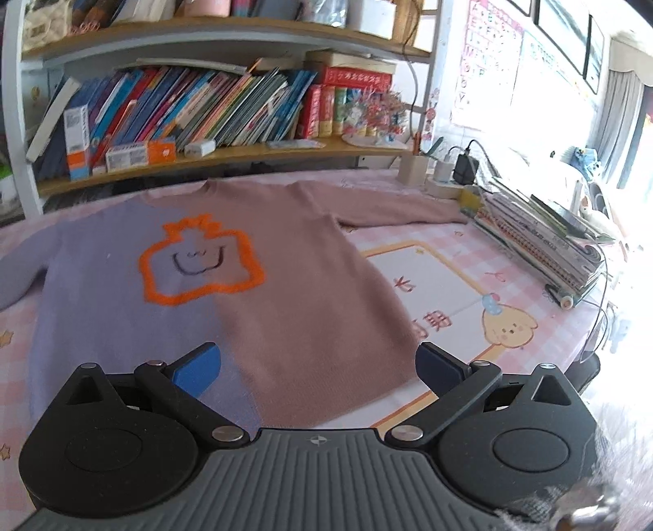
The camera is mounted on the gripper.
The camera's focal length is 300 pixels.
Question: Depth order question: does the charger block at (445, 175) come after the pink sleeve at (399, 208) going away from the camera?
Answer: yes

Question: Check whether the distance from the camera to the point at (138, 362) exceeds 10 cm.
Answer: yes

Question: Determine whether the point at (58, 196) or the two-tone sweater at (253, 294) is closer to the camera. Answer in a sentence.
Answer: Of the point at (58, 196) and the two-tone sweater at (253, 294), the shallower in depth is the two-tone sweater at (253, 294).

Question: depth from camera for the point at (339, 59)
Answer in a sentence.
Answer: The distance from the camera to the point at (339, 59) comes out to 58.8 cm.

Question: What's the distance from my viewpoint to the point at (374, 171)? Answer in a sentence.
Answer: The depth of the point at (374, 171) is 70.1 cm.

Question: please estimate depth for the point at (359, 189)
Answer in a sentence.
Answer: In this image, the depth of the point at (359, 189) is roughly 55.7 cm.

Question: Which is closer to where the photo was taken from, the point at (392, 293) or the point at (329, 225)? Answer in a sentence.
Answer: Between the point at (392, 293) and the point at (329, 225), the one that comes first in depth is the point at (392, 293).

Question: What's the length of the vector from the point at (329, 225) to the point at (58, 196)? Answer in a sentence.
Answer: The point at (329, 225) and the point at (58, 196) sit about 57.9 cm from each other.

